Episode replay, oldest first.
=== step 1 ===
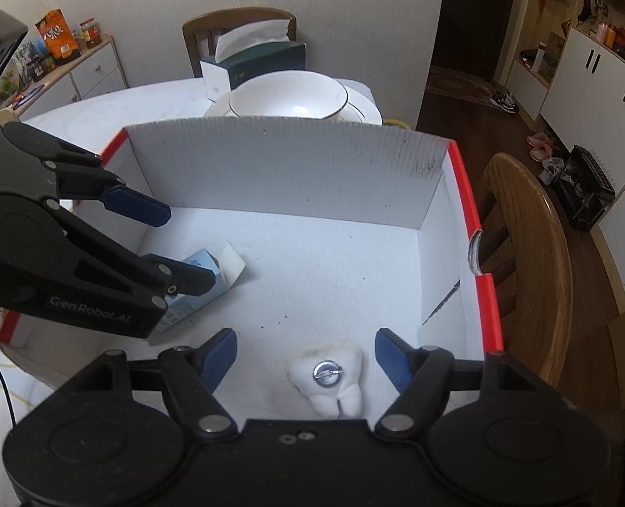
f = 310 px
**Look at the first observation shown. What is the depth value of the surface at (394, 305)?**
Around 24.7 centimeters

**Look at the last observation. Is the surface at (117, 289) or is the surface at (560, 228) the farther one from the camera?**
The surface at (560, 228)

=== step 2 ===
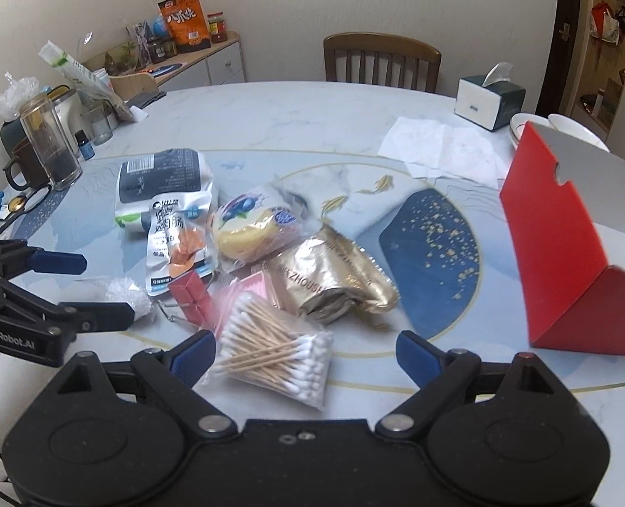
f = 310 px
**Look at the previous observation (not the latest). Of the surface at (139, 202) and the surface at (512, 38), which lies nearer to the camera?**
The surface at (139, 202)

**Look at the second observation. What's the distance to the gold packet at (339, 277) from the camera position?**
Around 21.2 centimeters

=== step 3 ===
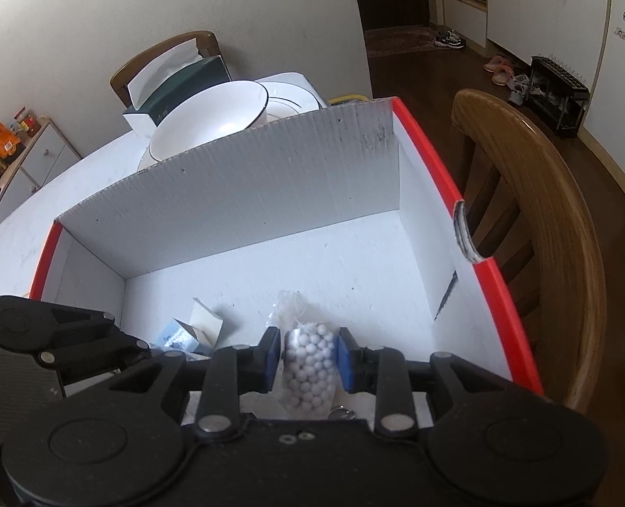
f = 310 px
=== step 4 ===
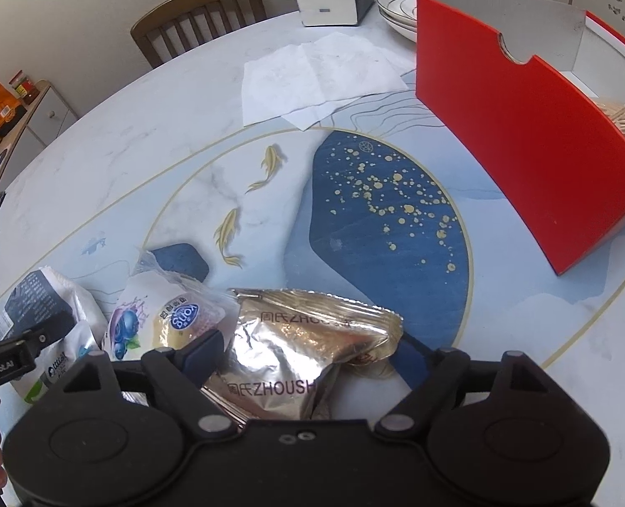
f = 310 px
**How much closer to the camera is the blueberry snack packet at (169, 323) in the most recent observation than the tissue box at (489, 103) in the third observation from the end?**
27.0 centimeters

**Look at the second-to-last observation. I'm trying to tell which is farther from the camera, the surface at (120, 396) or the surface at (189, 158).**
The surface at (189, 158)

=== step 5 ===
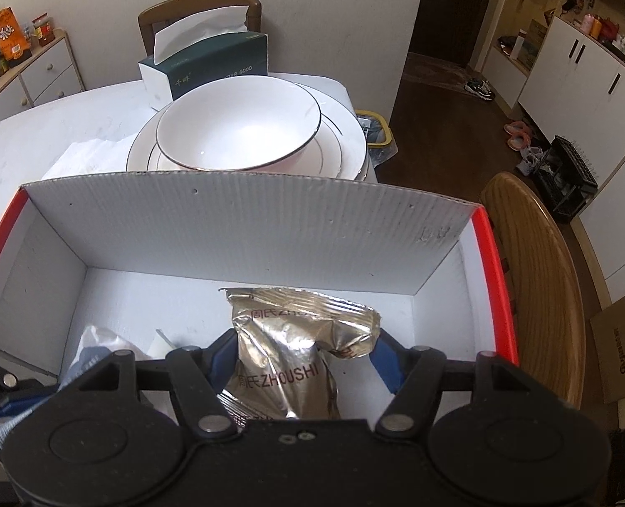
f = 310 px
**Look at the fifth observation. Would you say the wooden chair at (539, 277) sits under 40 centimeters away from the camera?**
Yes

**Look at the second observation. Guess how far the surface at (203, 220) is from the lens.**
Around 29.7 centimeters

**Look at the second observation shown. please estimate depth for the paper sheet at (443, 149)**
Around 39.3 centimeters

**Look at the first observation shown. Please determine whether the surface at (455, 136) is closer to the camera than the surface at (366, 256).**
No

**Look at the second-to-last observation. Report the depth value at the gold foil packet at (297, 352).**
Around 13.3 centimeters

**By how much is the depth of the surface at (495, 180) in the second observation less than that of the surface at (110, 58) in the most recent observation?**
47.5 centimeters

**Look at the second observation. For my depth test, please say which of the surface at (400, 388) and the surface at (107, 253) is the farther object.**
The surface at (107, 253)

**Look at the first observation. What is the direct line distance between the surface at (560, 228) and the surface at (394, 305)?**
Around 21.4 centimeters

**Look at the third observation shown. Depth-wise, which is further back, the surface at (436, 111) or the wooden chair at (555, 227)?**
The surface at (436, 111)

